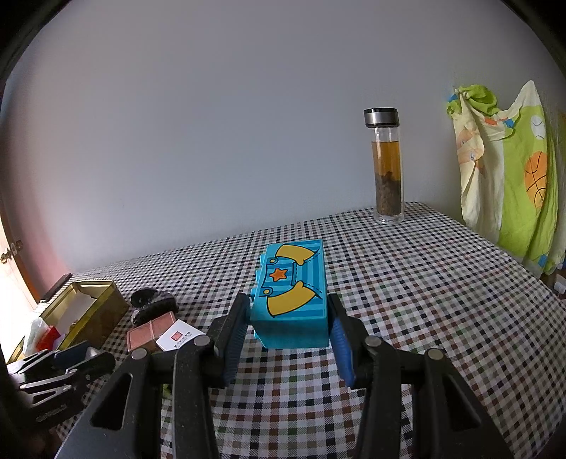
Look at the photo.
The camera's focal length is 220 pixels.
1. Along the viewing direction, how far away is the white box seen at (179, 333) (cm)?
The camera is 18.3 cm from the white box seen at (179, 333).
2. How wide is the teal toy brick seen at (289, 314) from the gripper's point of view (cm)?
Around 3.8 cm, I'd say.
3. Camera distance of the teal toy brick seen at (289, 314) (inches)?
Approximately 3.8 in.
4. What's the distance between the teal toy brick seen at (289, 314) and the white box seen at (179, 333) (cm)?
They're about 14.8 cm apart.
